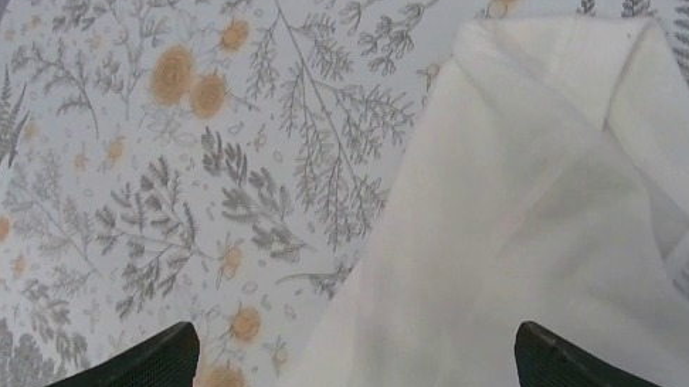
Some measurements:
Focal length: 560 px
- the white shirt at (566, 158) distance from fingertips (centimetres): 13
